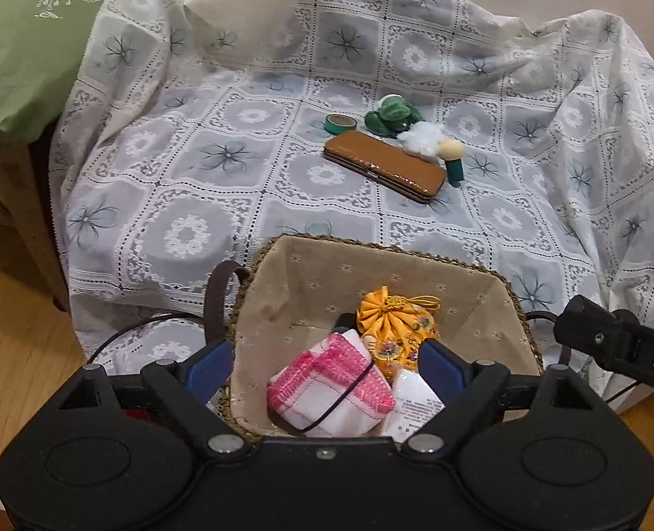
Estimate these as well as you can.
Q1. Of the white wrapped pack @ (415, 409) and the lined wicker basket @ (279, 287), which is a longer way from the camera?
A1. I think the lined wicker basket.

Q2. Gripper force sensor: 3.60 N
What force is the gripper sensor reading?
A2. The gripper force sensor reads 3.60 N.

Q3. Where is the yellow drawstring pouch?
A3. The yellow drawstring pouch is in the basket, next to the pink and white cloth.

Q4. If I'm looking through this camera, how far away is the surface at (246, 323)?
A4. Looks like 214 mm.

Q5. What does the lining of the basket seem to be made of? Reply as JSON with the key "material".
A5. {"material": "fabric"}

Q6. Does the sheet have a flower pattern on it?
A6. Yes, the sheet is printed with flowers.

